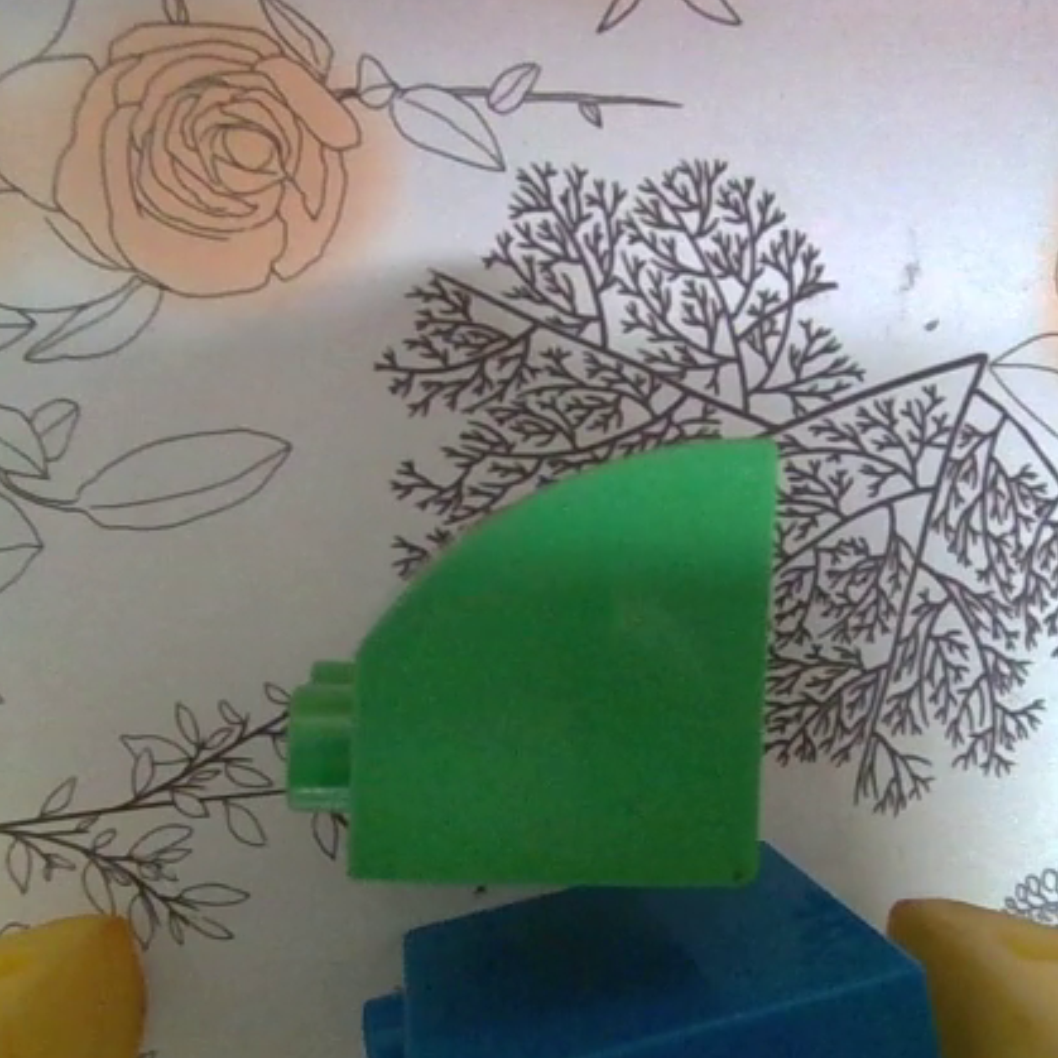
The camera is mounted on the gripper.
To pick up the green lego at (559, 675), how wide is it across? Give it in mm.
approx. 29 mm
Work out how far the green lego at (559, 675) is from the blue lego at (647, 1054). Give it in mm.
approx. 28 mm
Guess how far the blue lego at (647, 1054) is from the lens. Give it in mm.
approx. 69 mm
What's the distance to the green lego at (559, 675) from the camera position? Give it in mm.
approx. 67 mm
